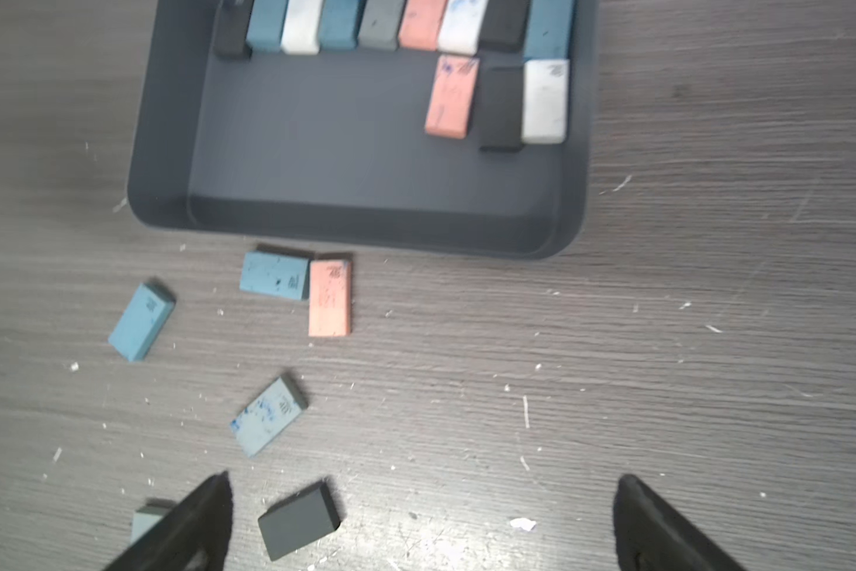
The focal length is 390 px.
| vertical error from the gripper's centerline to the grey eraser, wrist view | 14 centimetres down |
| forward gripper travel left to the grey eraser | 8 centimetres |
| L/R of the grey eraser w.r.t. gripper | left |
